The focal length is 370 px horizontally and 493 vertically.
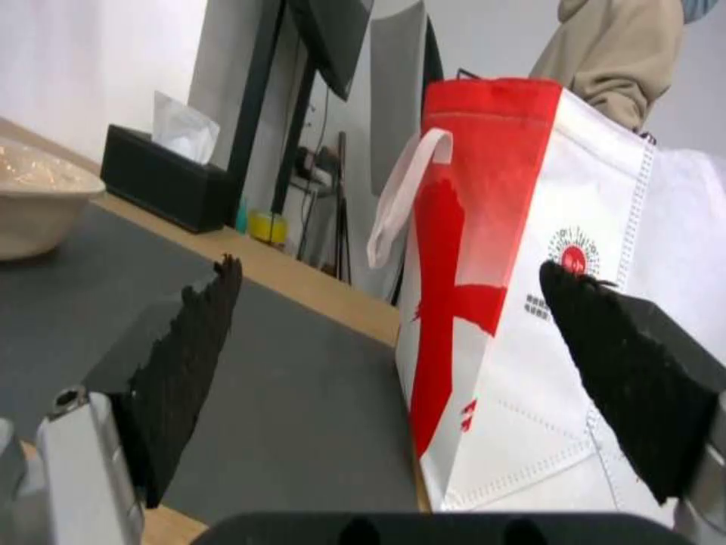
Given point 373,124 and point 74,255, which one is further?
point 373,124

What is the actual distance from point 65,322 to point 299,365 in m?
0.235

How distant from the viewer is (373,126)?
6.801 ft

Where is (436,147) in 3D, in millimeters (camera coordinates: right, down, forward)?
(71, -89, 357)

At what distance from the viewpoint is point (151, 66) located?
0.830 m

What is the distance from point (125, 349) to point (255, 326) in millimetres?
410

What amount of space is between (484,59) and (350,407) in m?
2.950

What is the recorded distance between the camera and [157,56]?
32.52 inches

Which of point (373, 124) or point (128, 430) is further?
point (373, 124)

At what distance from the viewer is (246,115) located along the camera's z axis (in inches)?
39.29

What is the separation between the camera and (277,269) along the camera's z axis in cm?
70.4

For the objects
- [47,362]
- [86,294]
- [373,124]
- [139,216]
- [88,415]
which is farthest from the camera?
[373,124]

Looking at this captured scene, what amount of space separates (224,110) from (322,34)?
31.7cm

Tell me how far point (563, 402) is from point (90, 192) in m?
0.518

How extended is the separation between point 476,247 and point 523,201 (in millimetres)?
46

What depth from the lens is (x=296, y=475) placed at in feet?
1.026

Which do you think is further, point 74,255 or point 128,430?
point 74,255

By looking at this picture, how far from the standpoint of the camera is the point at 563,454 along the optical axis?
31.9 cm

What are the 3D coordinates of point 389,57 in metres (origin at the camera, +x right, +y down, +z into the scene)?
(0.127, -0.782, 1.802)

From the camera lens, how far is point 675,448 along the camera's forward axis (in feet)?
0.267

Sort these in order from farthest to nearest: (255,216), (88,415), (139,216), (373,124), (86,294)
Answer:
1. (373,124)
2. (255,216)
3. (139,216)
4. (86,294)
5. (88,415)

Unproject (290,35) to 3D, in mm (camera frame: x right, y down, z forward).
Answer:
(-231, -555, 1155)

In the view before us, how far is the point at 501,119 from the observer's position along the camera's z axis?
306mm
